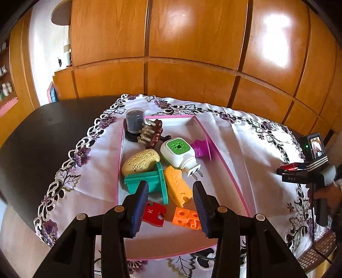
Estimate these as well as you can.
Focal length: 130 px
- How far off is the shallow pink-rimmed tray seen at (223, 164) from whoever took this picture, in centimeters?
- 23.2 centimeters
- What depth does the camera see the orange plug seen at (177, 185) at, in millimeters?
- 194 millimeters
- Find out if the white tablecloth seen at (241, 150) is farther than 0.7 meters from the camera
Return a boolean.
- False
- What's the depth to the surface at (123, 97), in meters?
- 0.479 meters
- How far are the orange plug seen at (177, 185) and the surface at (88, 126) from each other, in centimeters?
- 31.6 centimeters
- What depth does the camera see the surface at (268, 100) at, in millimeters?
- 480 millimeters
